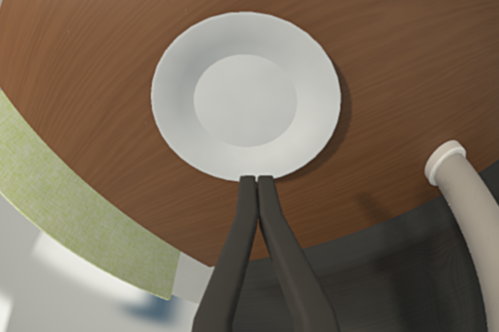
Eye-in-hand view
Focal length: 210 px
(1) Would the hand remain short of the surface at (108,75) following a 4.1 in forward move along its axis? Return a boolean.
Solution: True
(2) how much do we shift the wrist sideways to center the fingers on the plate at (245,96)
Tell me briefly.
Solution: Close to 0.1 in left.
(3) Which direction, left or right, aligns the end effector with the surface at (467,128)? Tell me briefly.
Solution: Right, I think.
(4) How far to go forward till I'm level with the plate at (245,96)? Tell me briefly.
Solution: Approximately 5.1 in.
(5) Is the gripper going to be short of the surface at (467,128) even after moving 7.4 in in the direction it points? Return a boolean.
Solution: False
(6) The surface at (108,75), relative to the gripper: left side or right side? Tell me briefly.
Solution: My answer: left.
